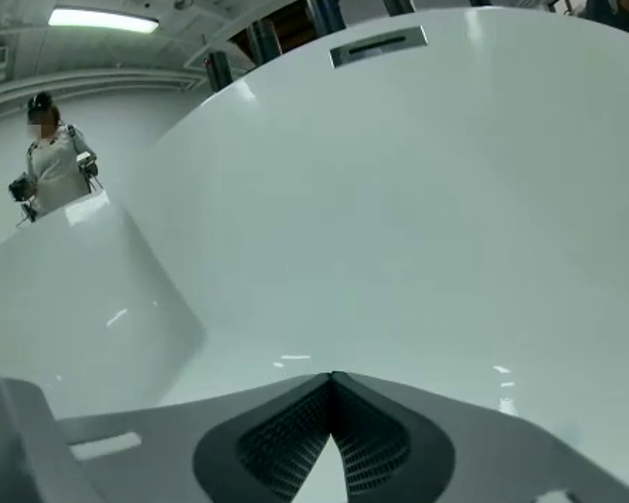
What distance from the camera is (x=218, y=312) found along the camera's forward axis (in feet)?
1.407

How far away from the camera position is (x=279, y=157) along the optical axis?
268 mm

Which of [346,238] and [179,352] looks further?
[179,352]

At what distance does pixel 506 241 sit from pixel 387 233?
5.44 inches

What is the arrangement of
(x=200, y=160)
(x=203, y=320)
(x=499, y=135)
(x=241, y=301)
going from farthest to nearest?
1. (x=203, y=320)
2. (x=241, y=301)
3. (x=200, y=160)
4. (x=499, y=135)

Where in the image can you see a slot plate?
[377,48]

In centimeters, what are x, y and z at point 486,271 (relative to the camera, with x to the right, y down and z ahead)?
(19.9, 2.0, 20.2)

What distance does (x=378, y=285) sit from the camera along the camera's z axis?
26.8cm

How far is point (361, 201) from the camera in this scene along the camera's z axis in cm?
24.4

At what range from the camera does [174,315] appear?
0.474 meters

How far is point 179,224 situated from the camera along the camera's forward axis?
397mm

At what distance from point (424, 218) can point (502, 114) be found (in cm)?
14.1

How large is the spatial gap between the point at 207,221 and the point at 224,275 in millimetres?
102

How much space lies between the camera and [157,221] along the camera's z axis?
1.400ft

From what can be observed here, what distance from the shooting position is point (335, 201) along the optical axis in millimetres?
258

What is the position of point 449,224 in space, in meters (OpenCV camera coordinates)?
(0.148, -0.032, 0.209)

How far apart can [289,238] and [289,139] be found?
13.1 centimetres

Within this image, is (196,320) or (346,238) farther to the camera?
(196,320)
